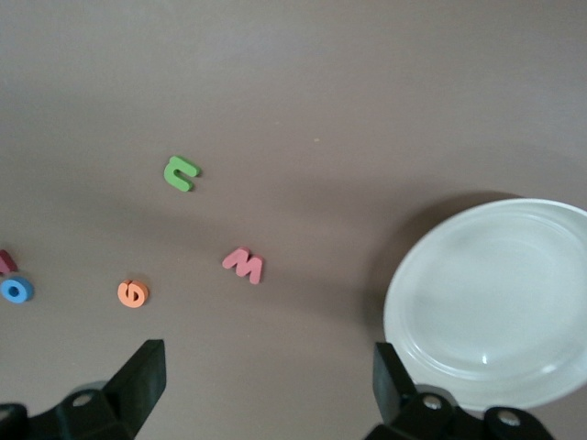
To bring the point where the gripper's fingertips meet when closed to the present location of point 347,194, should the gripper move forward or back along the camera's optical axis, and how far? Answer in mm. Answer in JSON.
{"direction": "forward", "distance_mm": 131}

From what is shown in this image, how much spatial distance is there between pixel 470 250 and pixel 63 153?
35.3cm

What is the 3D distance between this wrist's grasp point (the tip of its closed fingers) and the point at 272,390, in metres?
0.23

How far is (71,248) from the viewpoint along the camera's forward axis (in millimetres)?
326

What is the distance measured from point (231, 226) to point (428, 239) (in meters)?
0.16

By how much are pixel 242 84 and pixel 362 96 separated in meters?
0.09

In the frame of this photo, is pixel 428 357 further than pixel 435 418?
Yes

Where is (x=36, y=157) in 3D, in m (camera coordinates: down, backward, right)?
(-0.055, -0.302, -0.223)

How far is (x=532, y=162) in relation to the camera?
27.8 cm

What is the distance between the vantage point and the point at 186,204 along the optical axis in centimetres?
30.6

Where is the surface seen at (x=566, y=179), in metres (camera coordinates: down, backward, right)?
(-0.034, -0.280, 0.215)

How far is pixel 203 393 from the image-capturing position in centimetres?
36.6

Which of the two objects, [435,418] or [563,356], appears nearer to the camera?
[435,418]

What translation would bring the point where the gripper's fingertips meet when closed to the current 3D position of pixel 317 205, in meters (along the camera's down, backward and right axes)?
(-0.073, -0.135, 0.029)

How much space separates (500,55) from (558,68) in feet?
0.14

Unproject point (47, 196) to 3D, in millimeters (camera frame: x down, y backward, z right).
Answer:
(-22, -312, -221)

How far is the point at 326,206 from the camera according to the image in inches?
11.77

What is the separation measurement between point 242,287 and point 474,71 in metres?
0.26

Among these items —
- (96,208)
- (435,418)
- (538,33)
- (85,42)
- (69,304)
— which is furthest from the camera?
(69,304)

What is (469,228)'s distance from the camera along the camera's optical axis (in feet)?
0.94

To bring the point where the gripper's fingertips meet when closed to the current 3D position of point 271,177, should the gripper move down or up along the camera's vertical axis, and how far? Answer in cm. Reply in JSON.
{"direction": "up", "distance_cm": 9.6}

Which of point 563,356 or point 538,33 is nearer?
point 538,33

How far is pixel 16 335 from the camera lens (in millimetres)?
359

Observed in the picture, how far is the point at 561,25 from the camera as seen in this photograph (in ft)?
0.82

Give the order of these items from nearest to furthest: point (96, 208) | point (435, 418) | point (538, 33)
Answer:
1. point (435, 418)
2. point (538, 33)
3. point (96, 208)

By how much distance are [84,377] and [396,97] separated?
16.05 inches

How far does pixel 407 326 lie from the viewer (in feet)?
1.04
